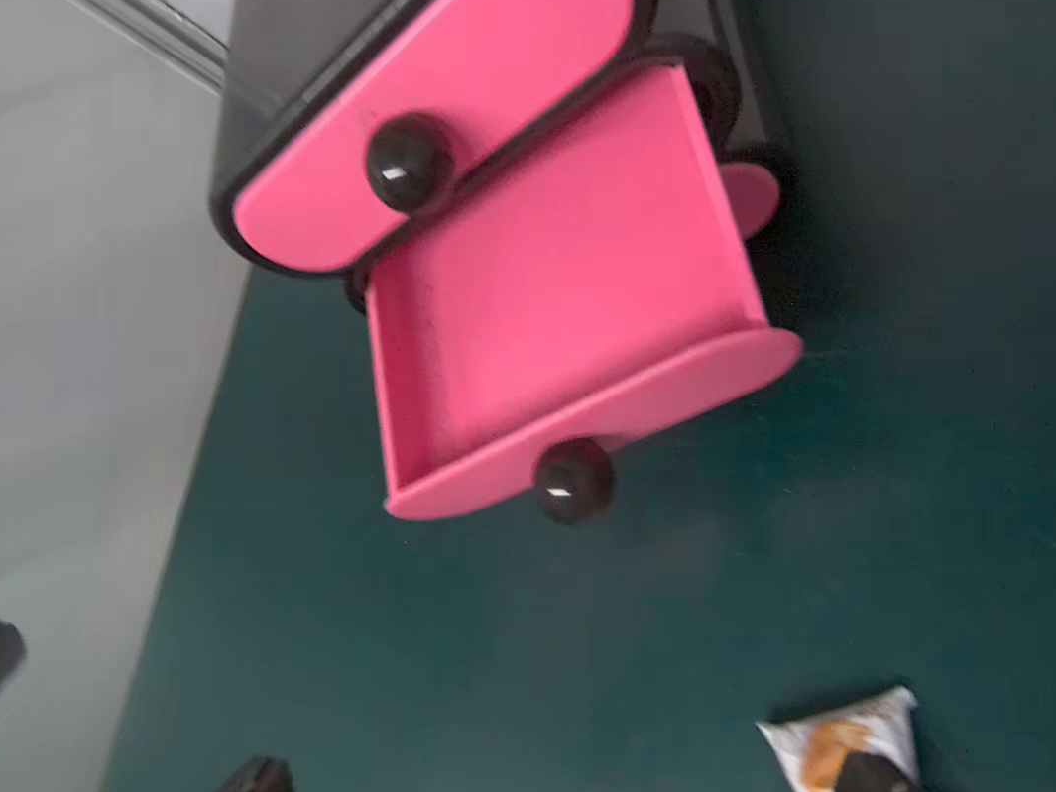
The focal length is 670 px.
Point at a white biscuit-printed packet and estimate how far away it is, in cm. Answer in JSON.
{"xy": [870, 725], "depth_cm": 23.3}
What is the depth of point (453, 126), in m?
0.238
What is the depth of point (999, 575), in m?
0.227
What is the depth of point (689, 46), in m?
0.229
